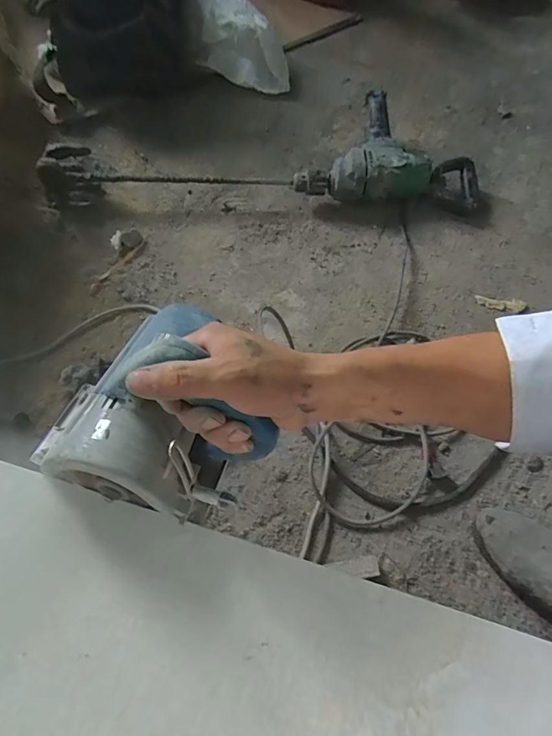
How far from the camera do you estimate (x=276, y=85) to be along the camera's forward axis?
1123 millimetres

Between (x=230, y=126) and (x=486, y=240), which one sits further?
(x=230, y=126)

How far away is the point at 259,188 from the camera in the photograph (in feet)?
3.217

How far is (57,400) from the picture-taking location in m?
0.750

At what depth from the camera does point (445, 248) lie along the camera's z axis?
0.936 meters

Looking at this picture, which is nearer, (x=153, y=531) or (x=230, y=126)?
(x=153, y=531)

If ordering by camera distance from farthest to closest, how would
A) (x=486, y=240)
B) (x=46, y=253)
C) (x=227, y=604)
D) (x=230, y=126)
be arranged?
(x=230, y=126) > (x=486, y=240) > (x=46, y=253) > (x=227, y=604)

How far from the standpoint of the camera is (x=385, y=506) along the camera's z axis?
68.4cm

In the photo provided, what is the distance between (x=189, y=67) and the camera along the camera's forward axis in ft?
3.429

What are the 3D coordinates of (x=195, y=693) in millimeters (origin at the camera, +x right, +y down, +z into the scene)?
(-62, 251, 337)

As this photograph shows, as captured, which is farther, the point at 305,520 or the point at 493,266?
the point at 493,266

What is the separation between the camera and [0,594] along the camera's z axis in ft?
1.224

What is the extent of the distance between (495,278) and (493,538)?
20.63 inches

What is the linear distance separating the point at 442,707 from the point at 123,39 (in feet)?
4.048

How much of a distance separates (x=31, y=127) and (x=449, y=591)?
1.213m

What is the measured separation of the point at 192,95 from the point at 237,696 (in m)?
1.165

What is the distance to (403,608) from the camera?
1.214ft

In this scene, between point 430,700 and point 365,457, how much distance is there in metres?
0.390

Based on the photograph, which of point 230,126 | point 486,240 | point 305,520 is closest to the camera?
point 305,520

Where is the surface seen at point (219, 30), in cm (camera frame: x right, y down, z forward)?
(-14.0, -84.2, 109.3)

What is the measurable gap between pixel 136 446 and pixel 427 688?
0.300 m

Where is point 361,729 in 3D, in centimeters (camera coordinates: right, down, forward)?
(6.5, 27.2, 33.0)

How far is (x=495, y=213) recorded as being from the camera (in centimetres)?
99.2
